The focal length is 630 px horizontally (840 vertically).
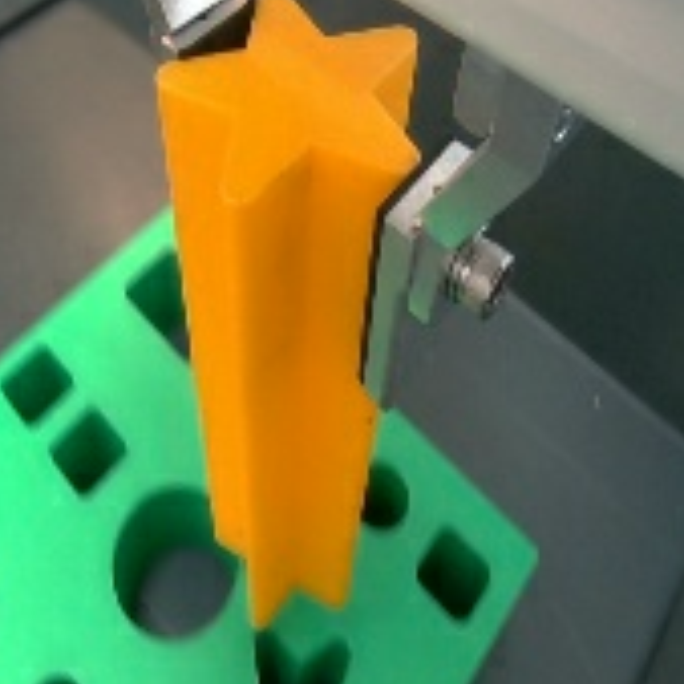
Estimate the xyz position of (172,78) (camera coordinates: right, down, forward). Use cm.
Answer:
(-3.4, -3.9, 12.5)

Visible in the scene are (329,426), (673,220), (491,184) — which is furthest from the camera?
(673,220)

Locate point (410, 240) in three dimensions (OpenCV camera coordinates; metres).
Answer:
(0.011, -0.012, 0.108)

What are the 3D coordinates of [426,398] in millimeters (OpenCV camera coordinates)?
(48, 25, 369)

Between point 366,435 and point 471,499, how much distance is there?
0.466 ft

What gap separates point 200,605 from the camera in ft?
0.960

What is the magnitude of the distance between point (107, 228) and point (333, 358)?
0.301 meters

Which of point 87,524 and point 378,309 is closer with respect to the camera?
point 378,309

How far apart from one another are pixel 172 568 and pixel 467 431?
17.2cm

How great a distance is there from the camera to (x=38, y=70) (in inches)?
18.21

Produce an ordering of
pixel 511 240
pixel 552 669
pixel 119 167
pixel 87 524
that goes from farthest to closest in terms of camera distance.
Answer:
pixel 119 167
pixel 511 240
pixel 552 669
pixel 87 524

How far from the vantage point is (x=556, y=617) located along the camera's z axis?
318 mm

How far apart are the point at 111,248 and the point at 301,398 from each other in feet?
0.906

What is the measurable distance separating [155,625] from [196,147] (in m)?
0.213

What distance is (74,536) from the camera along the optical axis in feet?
0.823

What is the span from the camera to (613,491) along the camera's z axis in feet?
1.169

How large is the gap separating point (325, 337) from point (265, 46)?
0.048 meters

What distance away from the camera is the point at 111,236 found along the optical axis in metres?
0.396

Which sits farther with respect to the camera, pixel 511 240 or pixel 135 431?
pixel 511 240

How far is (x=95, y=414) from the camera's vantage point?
0.929 feet

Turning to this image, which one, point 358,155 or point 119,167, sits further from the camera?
point 119,167

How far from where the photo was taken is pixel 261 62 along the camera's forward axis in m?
0.132

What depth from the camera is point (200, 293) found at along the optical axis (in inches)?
5.69
